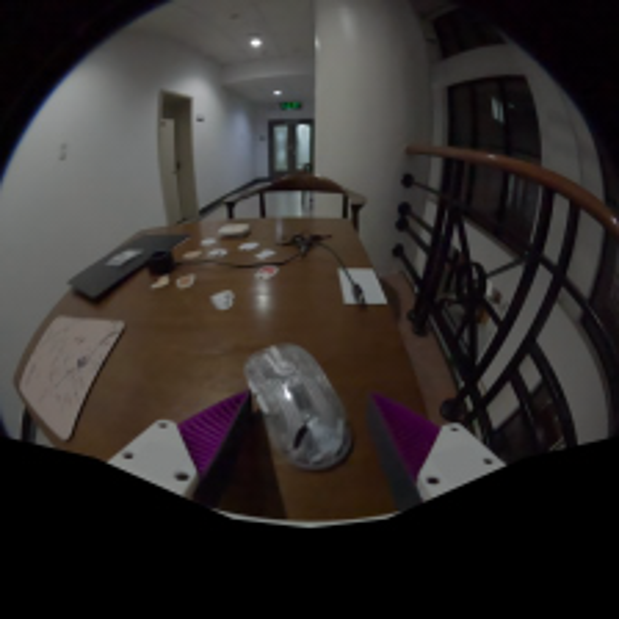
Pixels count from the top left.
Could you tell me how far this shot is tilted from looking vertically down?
53 deg.
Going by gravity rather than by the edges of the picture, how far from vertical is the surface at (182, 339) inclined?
90 deg.
